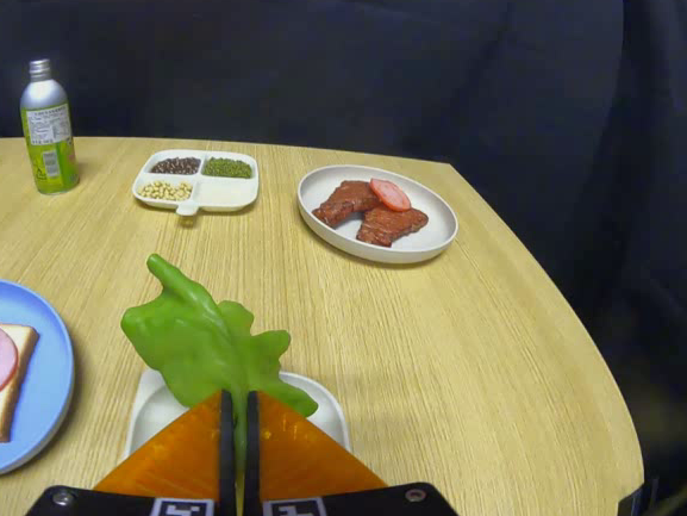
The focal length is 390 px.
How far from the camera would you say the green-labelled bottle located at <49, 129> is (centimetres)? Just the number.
35.1
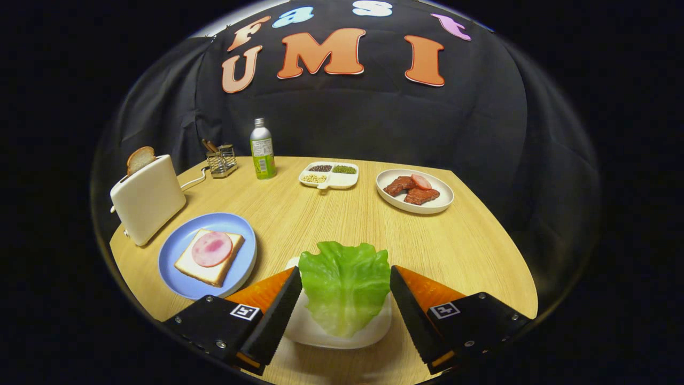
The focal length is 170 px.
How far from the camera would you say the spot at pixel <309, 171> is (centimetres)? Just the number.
51.1
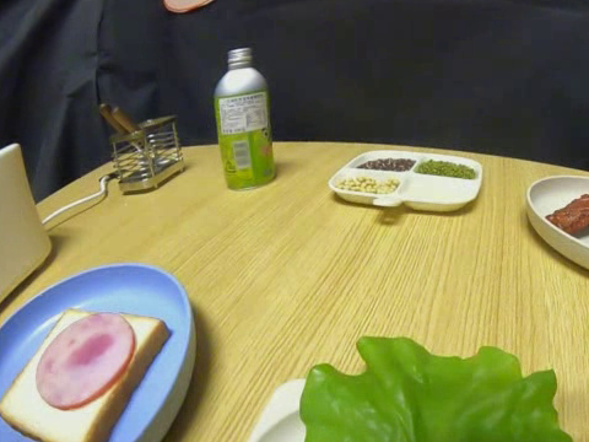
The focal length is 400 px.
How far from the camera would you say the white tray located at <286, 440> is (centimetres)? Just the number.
16.7
